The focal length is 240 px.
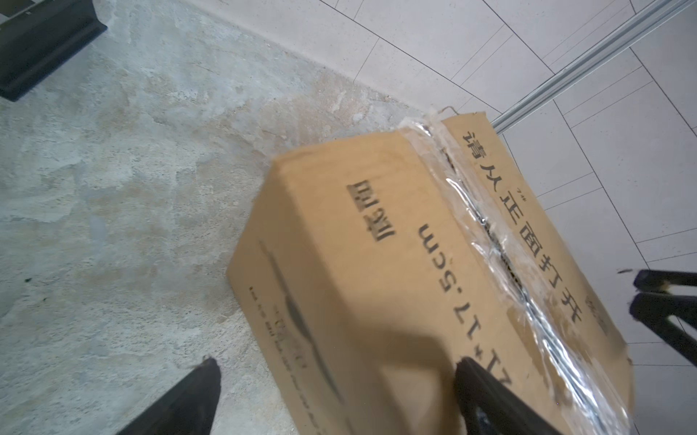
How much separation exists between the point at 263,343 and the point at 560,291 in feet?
0.729

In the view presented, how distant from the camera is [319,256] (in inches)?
3.42

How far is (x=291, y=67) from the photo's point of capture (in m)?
0.398

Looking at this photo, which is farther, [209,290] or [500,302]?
[209,290]

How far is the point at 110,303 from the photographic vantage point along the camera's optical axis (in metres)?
0.189

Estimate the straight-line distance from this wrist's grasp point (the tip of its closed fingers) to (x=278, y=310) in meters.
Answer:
0.067

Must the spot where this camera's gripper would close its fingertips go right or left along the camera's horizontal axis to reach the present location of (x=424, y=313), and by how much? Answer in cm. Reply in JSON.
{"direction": "right", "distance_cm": 3.5}

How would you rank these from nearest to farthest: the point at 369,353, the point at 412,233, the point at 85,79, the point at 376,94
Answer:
the point at 369,353 < the point at 412,233 < the point at 85,79 < the point at 376,94

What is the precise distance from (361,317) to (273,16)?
480 millimetres

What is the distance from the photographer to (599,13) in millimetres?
475

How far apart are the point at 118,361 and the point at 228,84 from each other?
1.008 ft

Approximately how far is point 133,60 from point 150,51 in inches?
1.01

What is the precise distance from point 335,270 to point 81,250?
22.7 cm

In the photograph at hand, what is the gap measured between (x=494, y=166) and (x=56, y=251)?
0.335 m

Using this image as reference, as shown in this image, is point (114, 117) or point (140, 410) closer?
point (140, 410)

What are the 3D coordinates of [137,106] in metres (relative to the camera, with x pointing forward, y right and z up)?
(0.252, -0.207, 0.123)

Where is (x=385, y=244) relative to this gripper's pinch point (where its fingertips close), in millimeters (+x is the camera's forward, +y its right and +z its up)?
(4, 20, 46)

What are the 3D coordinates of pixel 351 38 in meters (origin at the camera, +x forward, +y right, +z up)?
(0.441, 0.027, 0.329)

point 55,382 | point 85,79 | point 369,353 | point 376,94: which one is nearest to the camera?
point 369,353

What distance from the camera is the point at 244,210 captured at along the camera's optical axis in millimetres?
271

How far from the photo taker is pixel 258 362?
0.225 m

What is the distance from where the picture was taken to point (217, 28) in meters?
0.347

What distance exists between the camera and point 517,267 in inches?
5.60

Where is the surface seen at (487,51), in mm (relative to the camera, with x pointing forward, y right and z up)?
(507, 314, 354)

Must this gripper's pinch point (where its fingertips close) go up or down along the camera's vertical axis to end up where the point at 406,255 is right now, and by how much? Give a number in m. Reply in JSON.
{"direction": "up", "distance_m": 0.042}

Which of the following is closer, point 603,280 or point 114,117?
point 114,117

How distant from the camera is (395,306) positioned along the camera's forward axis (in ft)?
0.296
